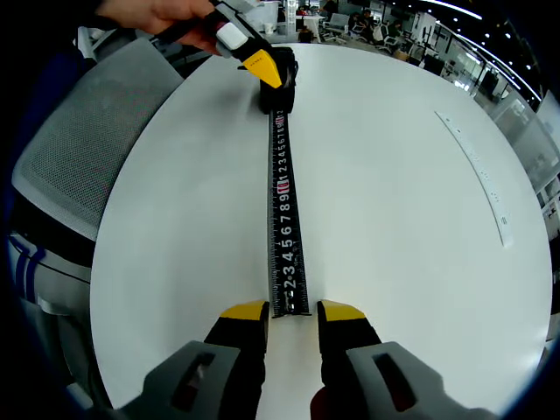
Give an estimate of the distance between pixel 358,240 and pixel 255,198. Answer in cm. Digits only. 9.5
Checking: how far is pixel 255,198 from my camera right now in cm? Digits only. 16.3
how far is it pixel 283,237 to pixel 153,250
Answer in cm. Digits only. 12.7
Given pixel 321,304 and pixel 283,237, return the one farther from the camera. pixel 283,237
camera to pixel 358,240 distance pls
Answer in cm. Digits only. 14.3
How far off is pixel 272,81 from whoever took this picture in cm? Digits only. 16.6
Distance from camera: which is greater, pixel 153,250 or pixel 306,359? pixel 153,250
